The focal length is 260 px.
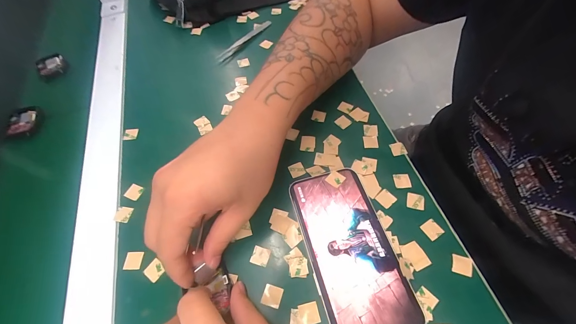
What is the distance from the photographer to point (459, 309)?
20.7cm

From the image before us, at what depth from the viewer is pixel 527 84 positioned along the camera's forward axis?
0.188 meters

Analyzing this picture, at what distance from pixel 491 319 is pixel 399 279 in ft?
0.240

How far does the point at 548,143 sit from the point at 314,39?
0.200 meters

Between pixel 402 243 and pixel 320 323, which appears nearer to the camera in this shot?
pixel 320 323

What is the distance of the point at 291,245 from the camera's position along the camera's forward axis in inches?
9.28

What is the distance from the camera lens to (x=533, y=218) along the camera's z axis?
196mm

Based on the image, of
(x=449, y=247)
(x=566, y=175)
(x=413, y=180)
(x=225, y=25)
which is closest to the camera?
(x=566, y=175)

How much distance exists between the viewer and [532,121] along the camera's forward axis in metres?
0.187

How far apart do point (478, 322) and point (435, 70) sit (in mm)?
1352

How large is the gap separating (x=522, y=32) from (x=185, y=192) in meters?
0.257

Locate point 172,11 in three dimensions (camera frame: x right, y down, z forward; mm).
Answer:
(-189, -245, 428)

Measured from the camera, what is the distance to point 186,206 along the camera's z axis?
16.6 cm

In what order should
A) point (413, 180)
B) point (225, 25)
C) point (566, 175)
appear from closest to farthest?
1. point (566, 175)
2. point (413, 180)
3. point (225, 25)

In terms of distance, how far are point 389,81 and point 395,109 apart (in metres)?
0.143

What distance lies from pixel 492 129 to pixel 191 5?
0.429 metres

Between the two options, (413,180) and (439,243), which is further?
(413,180)

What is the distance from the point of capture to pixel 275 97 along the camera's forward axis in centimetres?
21.6

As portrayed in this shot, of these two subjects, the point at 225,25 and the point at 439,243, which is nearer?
the point at 439,243

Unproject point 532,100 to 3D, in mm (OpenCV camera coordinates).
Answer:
(173, -43, 186)

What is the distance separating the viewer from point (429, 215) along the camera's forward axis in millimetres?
244

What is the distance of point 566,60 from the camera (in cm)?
16.7

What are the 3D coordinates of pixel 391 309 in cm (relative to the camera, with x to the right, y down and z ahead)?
(7.9, 11.2, 20.0)
